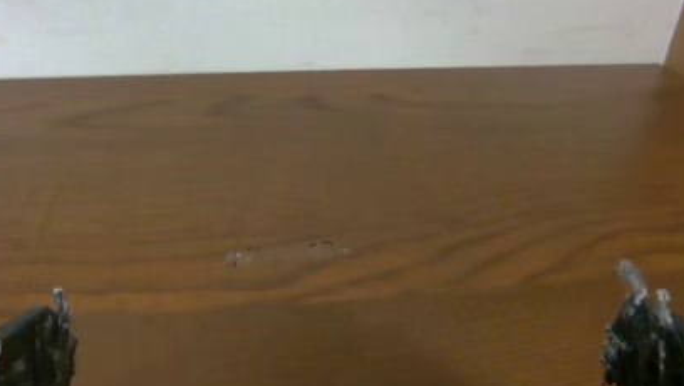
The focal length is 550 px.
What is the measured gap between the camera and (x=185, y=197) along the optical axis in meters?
0.41

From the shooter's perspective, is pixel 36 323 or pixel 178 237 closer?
pixel 36 323

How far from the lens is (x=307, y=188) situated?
1.396 feet

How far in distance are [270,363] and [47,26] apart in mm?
447

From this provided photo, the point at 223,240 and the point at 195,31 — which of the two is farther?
the point at 195,31

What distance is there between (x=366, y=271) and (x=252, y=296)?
0.244 ft

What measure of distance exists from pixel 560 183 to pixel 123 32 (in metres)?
0.45

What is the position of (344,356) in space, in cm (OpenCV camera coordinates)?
(0.1, 8.7, 29.9)

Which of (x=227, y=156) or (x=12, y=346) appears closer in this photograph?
(x=12, y=346)

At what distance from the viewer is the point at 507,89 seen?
60.2cm

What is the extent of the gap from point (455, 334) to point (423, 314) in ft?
0.07

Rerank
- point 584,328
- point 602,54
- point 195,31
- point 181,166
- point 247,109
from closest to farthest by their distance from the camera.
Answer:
point 584,328 → point 181,166 → point 247,109 → point 195,31 → point 602,54

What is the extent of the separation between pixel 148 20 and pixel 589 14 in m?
0.50

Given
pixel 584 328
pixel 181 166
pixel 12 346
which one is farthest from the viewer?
pixel 181 166

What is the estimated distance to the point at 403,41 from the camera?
617 mm

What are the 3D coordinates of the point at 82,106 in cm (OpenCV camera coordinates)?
(-25.2, -8.4, 51.5)

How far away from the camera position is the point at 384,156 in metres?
0.47

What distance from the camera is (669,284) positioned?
1.183ft

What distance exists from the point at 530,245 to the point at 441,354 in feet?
0.40

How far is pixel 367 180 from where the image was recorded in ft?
1.44

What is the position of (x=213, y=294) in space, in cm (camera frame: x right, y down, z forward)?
(-7.7, 6.1, 32.9)

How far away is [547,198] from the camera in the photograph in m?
0.43

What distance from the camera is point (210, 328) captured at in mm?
309
